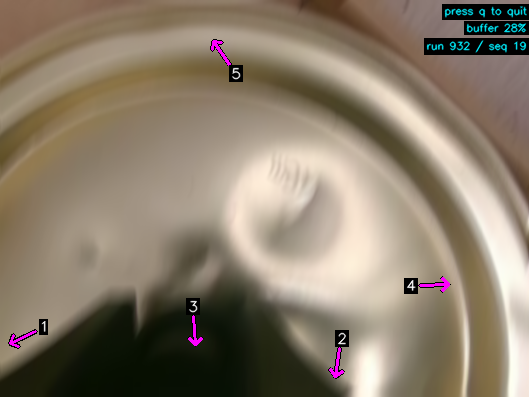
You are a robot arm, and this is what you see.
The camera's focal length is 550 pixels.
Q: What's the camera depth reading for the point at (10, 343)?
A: 13.7 cm.
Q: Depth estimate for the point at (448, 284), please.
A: 13.7 cm.
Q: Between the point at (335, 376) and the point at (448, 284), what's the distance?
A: 3.6 cm.
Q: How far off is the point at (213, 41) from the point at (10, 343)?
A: 9.2 cm.
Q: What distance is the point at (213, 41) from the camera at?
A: 13.0 cm.
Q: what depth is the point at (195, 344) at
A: 11.7 cm.
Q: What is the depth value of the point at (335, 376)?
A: 13.5 cm.
